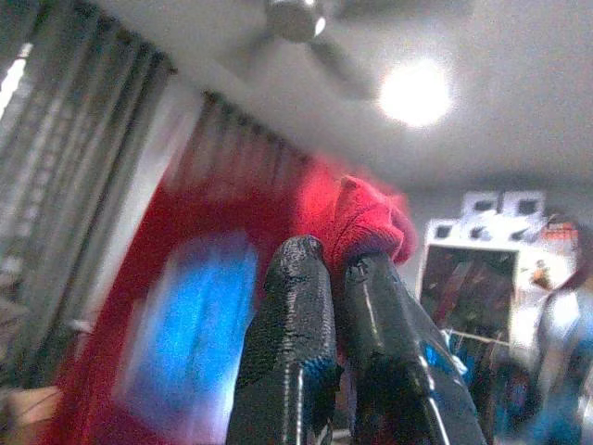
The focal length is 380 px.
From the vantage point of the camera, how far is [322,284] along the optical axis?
0.071 meters

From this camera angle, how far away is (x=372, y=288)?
0.228 ft

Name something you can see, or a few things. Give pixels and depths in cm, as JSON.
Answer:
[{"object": "red garment", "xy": [366, 218], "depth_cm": 8.5}]

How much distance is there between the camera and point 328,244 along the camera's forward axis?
0.276 feet

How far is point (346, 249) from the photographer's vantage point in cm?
8.0

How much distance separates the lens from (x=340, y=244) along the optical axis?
0.268 ft

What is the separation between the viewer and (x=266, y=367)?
0.059 meters

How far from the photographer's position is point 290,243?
8.0 centimetres
